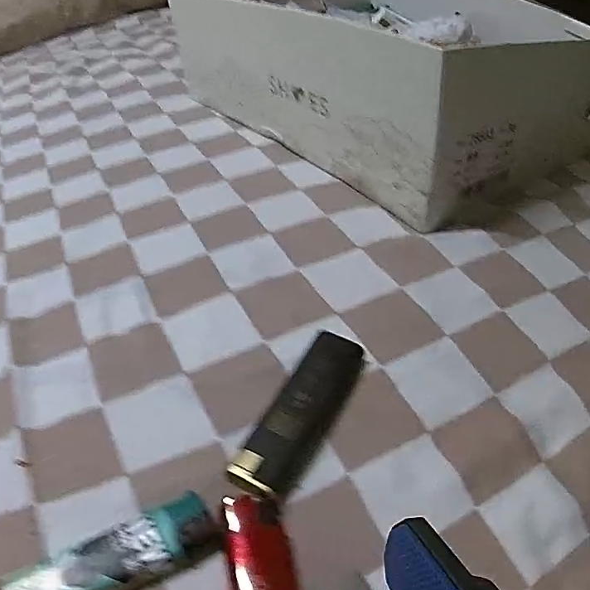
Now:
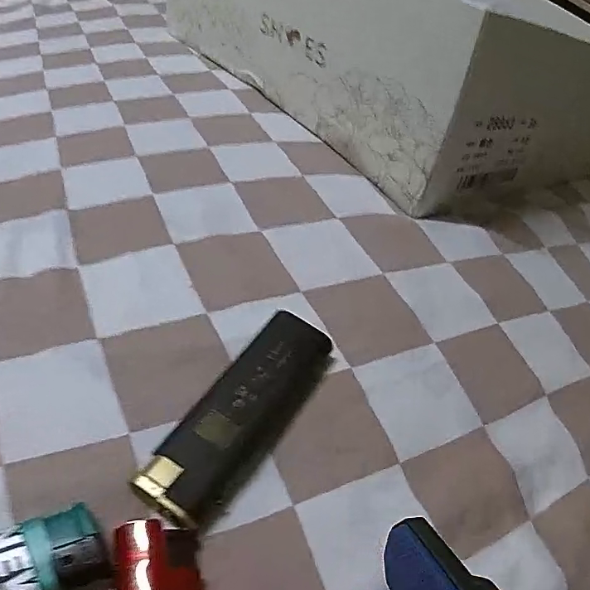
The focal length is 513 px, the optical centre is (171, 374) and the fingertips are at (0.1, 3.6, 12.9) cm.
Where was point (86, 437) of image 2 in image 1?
[187, 445]
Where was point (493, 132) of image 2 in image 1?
[476, 146]
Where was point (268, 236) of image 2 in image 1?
[305, 273]
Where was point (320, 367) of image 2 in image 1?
[357, 369]
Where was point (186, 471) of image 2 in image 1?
[265, 458]
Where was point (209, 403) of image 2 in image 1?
[276, 408]
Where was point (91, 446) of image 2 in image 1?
[192, 451]
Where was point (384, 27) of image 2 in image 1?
[369, 77]
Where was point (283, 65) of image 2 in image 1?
[295, 118]
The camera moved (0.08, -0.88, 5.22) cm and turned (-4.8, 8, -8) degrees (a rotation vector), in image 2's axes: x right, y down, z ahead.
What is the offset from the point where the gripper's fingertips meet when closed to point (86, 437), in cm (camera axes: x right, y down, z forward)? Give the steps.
Match in image 1: (187, 445)
Lens distortion: small
Without the rotation = (187, 445) rotated by (4.8, -8, 8) degrees = (108, 399)
Shift in y = 399 − 437 = -38 px
Pixels from centre = 399 − 374 = 25 px
Depth = (focal length × move down − pixels from centre × move ahead) / shift = (513 × (-0.88) − 25 × 5.22) / (-38) = (-451.44 − 130.5) / (-38) = -581.94 / (-38) = 15.3 cm
Right of the camera = (x − centre x) × depth / focal length = (86 − 171) × 15.3 / 513 = -2.5 cm
Down from the camera = (y − centre y) × depth / focal length = (437 − 374) × 15.3 / 513 = 1.9 cm
Offset = (right, down, depth) − fingertips = (-2.5, 1.9, 15.3) − (0.1, 3.6, 12.9) = (-2.6, -1.7, 2.4) cm
Is that point where the fingertips would close? no
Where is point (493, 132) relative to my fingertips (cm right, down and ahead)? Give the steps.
Match in image 1: (476, 146)
Lens distortion: large, but it mostly cancels out here
Without the rotation = (476, 146) rotated by (4.8, -8, 8) degrees = (425, 151)
Shift in x = 425 − 493 = -68 px
Pixels from centre = 425 − 171 = 254 px
Depth = (focal length × move right − pixels from centre × move ahead) / shift = (513 × 0.08 − 254 × 5.22) / (-68) = (41.04 − 1325.88) / (-68) = -1284.84 / (-68) = 18.9 cm
Right of the camera ≈ 15.3 cm
Down from the camera ≈ -11.6 cm
Offset = (right, down, depth) − fingertips = (15.3, -11.6, 18.9) − (0.1, 3.6, 12.9) = (15.2, -15.2, 6.0) cm
Is that point where the fingertips would close? no
